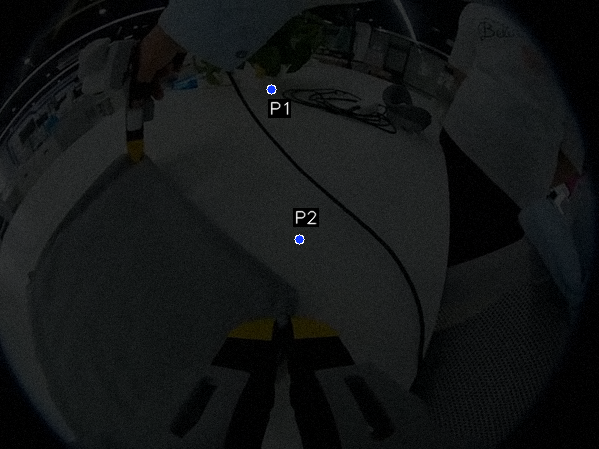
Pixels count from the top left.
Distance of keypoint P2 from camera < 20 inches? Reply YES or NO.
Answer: YES
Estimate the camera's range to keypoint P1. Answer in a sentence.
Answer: It's roughly 19.8 inches from the lens.
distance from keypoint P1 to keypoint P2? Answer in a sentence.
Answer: It's about 21.4 inches.
